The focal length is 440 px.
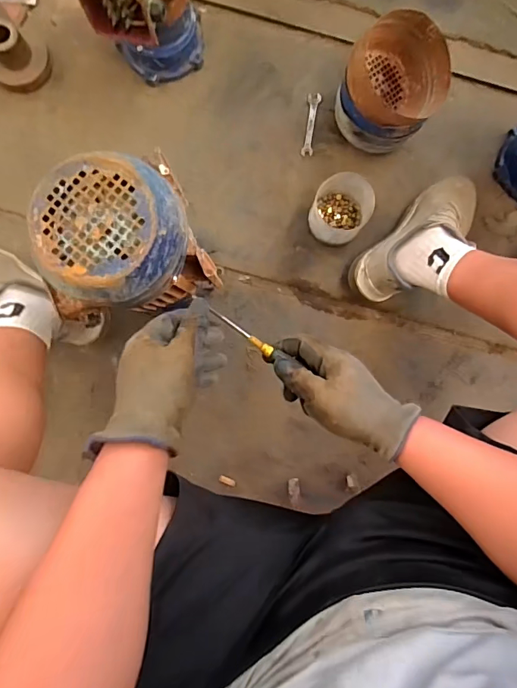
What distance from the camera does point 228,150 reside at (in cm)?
89.9

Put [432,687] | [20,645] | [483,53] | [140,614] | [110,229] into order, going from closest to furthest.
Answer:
[432,687] → [20,645] → [140,614] → [110,229] → [483,53]

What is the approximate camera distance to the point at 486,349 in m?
0.91

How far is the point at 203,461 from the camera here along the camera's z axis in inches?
34.02

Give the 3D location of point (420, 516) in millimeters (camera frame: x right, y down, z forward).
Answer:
(164, 174, 453)

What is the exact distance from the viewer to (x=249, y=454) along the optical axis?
2.897 feet

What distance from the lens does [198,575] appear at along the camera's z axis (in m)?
0.43

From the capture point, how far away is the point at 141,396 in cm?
38.0

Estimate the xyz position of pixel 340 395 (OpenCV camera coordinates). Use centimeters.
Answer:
(8.4, 5.2, 45.4)

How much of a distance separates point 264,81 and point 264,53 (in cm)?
6.1

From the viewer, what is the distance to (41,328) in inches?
29.38

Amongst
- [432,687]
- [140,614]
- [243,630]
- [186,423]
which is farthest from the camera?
[186,423]

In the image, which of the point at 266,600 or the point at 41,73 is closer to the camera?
the point at 266,600

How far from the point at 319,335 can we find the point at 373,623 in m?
0.56

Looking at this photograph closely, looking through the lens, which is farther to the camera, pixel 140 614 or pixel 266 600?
pixel 266 600

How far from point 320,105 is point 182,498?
820mm

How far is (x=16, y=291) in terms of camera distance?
747 millimetres

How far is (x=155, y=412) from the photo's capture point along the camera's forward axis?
1.240 ft

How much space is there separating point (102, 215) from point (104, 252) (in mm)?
40

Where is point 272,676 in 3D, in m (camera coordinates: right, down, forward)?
(0.011, 0.261, 0.361)

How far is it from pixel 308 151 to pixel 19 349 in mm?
657

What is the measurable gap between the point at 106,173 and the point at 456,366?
2.445ft

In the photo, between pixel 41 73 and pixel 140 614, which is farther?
pixel 41 73
